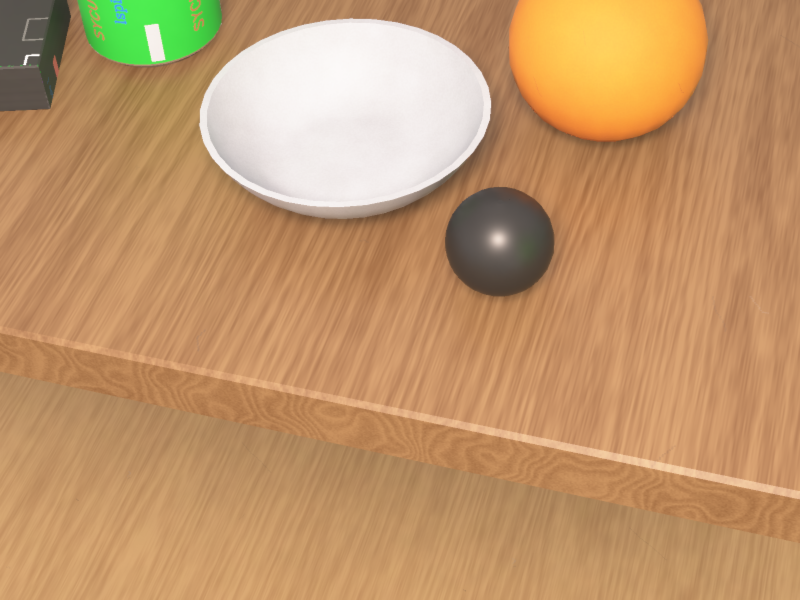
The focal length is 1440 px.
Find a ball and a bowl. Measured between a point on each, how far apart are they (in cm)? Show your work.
Ball: at (499, 241), depth ≈ 54.1 cm
Bowl: at (345, 116), depth ≈ 64.5 cm
Gap across the image ≈ 8.6 cm
Depth gap = 64.5 - 54.1 = 10.4 cm
Total distance = √(gap across the image² + depth gap²) = √(8.6² + 10.4²) = 13.5 cm
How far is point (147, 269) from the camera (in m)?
0.591
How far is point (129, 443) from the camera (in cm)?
135.8
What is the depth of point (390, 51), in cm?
64.6
